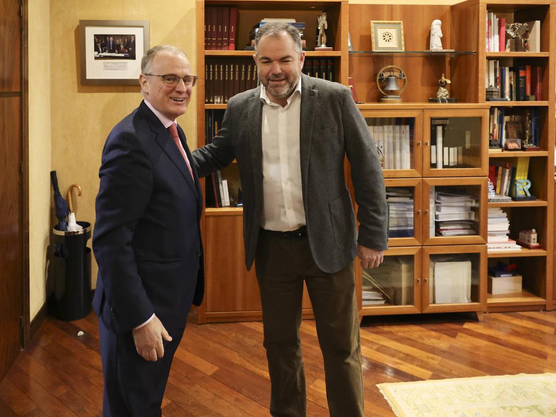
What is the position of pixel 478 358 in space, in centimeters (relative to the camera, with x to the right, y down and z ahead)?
(113, 85, 312)

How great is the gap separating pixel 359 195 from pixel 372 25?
213 centimetres

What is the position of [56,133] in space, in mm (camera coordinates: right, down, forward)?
(-1558, -530, 3868)

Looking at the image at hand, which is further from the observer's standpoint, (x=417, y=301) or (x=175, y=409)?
(x=417, y=301)

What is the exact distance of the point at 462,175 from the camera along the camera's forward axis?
366 centimetres

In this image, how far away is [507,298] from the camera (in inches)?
155

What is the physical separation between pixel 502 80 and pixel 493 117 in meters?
0.27

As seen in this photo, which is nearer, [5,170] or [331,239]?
[331,239]

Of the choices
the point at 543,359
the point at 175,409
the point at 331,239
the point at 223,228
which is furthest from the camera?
the point at 223,228

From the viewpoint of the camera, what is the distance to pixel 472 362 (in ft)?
10.1

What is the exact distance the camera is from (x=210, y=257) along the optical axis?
3.67 meters

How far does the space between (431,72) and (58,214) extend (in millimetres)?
2825

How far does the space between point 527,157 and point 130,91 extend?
2.87 meters

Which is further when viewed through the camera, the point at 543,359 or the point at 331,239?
the point at 543,359

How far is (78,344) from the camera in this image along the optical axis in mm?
3289

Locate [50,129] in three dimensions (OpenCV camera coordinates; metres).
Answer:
(-1.60, -0.56, 3.86)

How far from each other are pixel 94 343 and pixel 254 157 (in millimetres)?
1863

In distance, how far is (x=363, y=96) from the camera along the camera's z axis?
400 cm

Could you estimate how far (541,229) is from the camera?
3927mm

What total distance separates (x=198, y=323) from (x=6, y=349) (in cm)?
121

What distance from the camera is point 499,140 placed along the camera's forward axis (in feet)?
12.9

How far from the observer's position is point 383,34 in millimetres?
3879

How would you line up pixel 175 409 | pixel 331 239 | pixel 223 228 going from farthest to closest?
1. pixel 223 228
2. pixel 175 409
3. pixel 331 239
